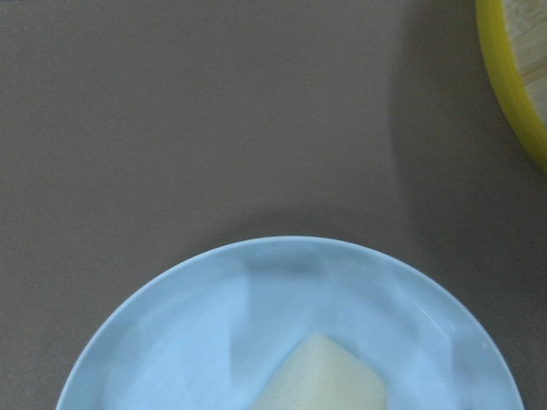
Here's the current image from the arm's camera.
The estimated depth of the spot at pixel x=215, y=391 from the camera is 16.6 centimetres.
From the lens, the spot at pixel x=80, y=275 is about 17.1 centimetres away.
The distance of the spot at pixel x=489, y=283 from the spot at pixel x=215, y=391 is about 12.6 centimetres.
